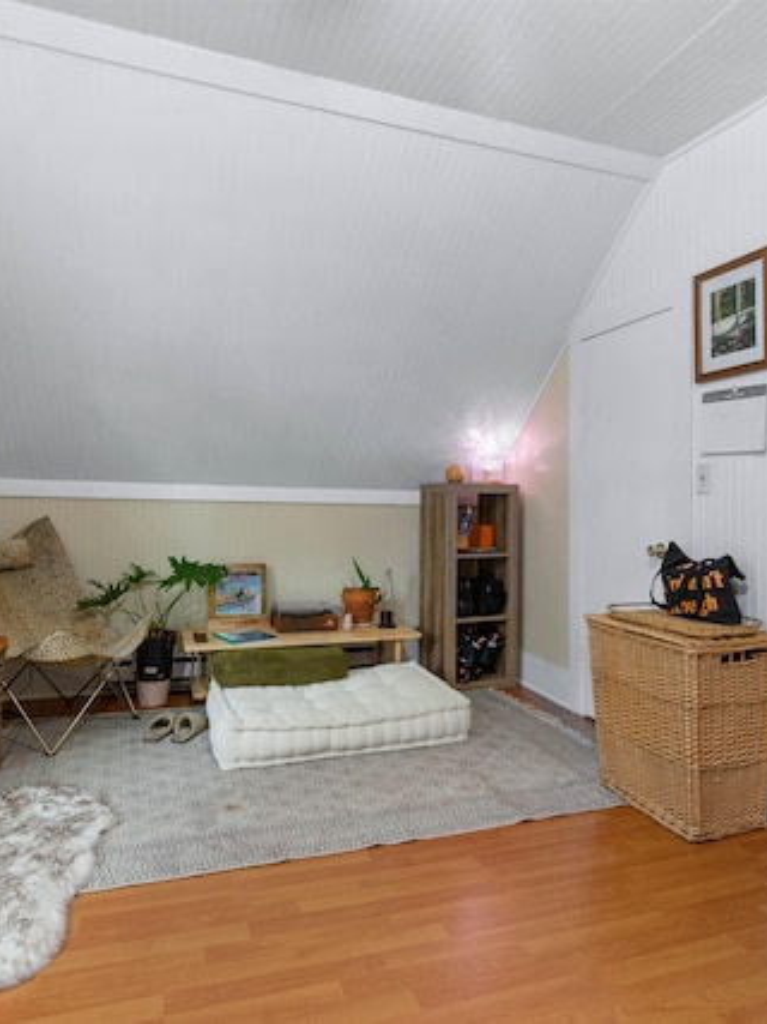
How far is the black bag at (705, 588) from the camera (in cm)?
251.4
